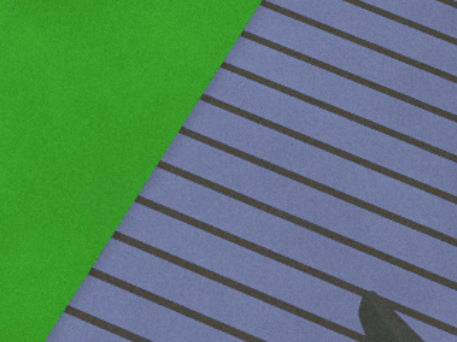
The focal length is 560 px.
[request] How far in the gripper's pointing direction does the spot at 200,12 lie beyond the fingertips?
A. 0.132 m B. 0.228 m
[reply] B. 0.228 m
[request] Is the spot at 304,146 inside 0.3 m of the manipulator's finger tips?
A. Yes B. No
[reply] A. Yes
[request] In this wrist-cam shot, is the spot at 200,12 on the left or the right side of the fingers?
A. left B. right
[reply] B. right
